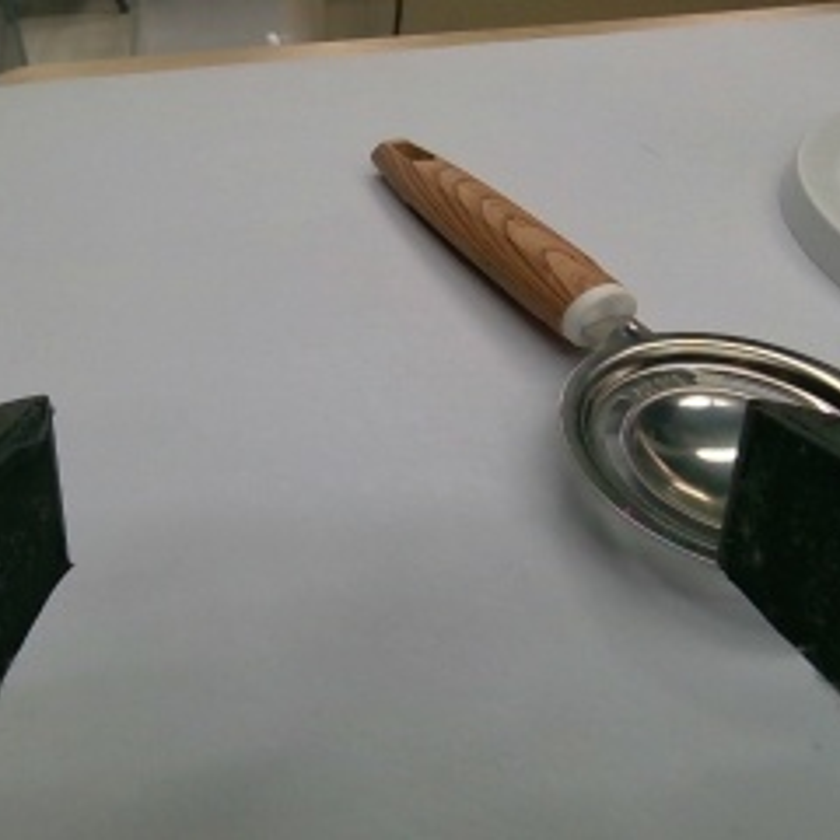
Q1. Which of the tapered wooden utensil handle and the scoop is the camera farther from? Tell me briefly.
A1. The tapered wooden utensil handle sits farther back.

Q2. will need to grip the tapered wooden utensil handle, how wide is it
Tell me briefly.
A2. Close to 19 millimetres.

